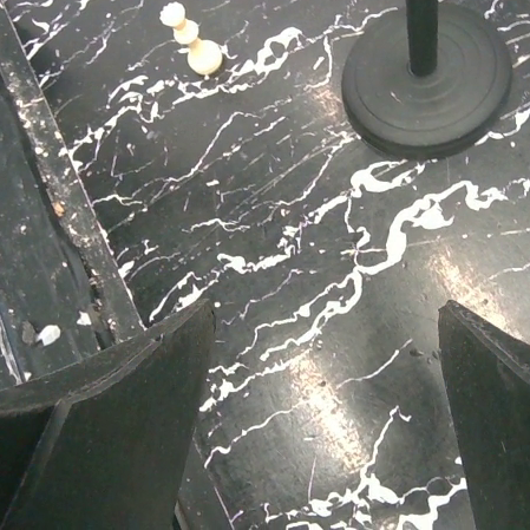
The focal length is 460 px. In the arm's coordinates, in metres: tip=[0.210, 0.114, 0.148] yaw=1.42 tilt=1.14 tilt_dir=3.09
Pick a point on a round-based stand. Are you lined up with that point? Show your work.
Round-based stand: pixel (427, 80)
Spot straight below the gripper: (372, 344)
Gap right in the image: about 0.041 m
Gap up in the image: about 0.160 m
Image right, in the arm's axes = (cos(yaw), sin(yaw)) = (cos(1.42), sin(1.42)) = (0.150, 0.989)
Image up, in the arm's axes = (-sin(yaw), cos(yaw)) = (-0.989, 0.150)
Move = gap right * image right + gap up * image up = 0.041 * (0.150, 0.989) + 0.160 * (-0.989, 0.150) = (-0.152, 0.065) m
Goal = tip + move = (0.210, 0.114) + (-0.152, 0.065) = (0.058, 0.179) m
Distance to move = sqrt((-0.152)^2 + 0.065^2) = 0.165 m
Lined up (within 0.02 m)? 0.165 >= 0.02, so no
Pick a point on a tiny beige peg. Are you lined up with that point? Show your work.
Tiny beige peg: pixel (192, 44)
Spot straight below the gripper: (372, 344)
Gap right in the image: about -0.121 m
Gap up in the image: about 0.208 m
Image right, in the arm's axes = (cos(yaw), sin(yaw)) = (cos(1.42), sin(1.42)) = (0.150, 0.989)
Image up, in the arm's axes = (-sin(yaw), cos(yaw)) = (-0.989, 0.150)
Move = gap right * image right + gap up * image up = -0.121 * (0.150, 0.989) + 0.208 * (-0.989, 0.150) = (-0.224, -0.088) m
Goal = tip + move = (0.210, 0.114) + (-0.224, -0.088) = (-0.014, 0.026) m
Distance to move = sqrt((-0.224)^2 + (-0.088)^2) = 0.241 m
Lined up (within 0.02 m)? 0.241 >= 0.02, so no
